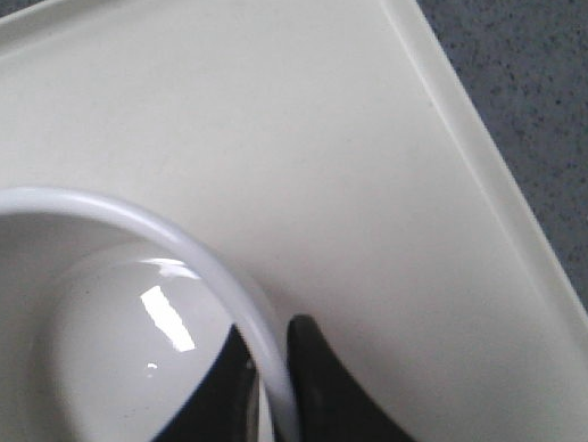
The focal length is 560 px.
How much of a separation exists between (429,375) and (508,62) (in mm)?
141

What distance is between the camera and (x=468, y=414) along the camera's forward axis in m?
0.23

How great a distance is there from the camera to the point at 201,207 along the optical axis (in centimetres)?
23.0

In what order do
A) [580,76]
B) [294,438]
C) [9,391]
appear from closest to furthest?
[294,438] < [9,391] < [580,76]

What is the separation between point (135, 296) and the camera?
174 mm

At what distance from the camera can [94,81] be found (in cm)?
23.5

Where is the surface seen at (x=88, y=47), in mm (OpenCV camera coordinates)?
(-89, -75, 237)

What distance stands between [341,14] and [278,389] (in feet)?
0.65

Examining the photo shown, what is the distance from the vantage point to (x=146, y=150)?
23.2 centimetres

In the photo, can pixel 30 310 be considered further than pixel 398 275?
No

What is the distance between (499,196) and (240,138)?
113mm

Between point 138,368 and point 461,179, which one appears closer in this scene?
point 138,368

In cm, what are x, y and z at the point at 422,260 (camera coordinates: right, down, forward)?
(5.3, 1.6, 23.4)

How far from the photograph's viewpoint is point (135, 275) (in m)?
0.17

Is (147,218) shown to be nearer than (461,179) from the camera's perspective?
Yes

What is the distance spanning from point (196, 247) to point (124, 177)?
0.14 m

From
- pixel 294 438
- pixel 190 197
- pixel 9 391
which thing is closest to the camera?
pixel 294 438

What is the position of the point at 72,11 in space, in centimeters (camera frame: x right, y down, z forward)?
(-9.5, -8.9, 23.6)

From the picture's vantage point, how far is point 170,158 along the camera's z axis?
232 mm

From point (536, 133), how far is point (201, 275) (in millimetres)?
197

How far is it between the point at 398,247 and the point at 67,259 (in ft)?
0.44

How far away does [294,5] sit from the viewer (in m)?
0.25

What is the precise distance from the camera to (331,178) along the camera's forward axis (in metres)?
0.24
